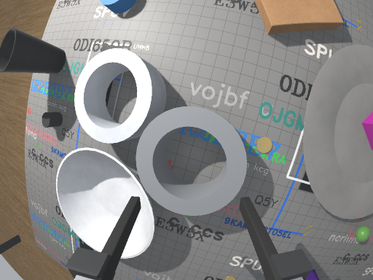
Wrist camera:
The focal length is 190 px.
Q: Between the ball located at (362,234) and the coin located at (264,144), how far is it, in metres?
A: About 0.232m.
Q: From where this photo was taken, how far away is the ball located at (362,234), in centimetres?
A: Its depth is about 17.1cm.
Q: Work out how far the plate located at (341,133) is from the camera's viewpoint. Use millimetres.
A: 184mm or so.
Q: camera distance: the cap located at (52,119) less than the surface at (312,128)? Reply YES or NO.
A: NO.
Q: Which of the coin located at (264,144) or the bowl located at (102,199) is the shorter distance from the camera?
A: Closer: the coin
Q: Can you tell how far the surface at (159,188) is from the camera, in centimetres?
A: Somewhere near 19.4cm.
